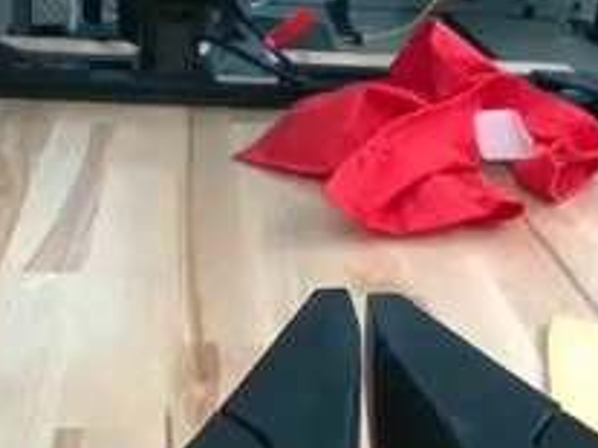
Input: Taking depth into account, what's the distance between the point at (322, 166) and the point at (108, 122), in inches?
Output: It's about 6.8 in.
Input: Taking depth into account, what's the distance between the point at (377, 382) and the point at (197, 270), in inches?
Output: It's about 16.2 in.
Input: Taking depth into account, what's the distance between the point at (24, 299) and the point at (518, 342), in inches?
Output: It's about 9.5 in.
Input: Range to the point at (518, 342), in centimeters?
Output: Somewhere near 46.3 cm.
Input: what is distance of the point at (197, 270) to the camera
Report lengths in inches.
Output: 19.8 in from the camera.
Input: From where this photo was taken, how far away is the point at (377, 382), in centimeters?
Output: It's 9.7 cm away.
